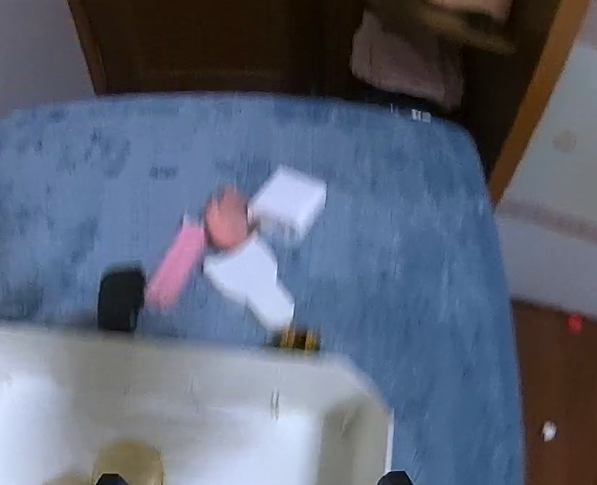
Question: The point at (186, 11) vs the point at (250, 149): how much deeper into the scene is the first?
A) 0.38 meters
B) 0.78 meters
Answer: B)

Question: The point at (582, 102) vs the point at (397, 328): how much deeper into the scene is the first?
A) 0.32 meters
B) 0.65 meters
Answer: A)

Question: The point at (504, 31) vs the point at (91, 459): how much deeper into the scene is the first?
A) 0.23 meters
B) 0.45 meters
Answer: B)

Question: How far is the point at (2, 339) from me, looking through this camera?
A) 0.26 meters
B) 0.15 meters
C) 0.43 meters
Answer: A)

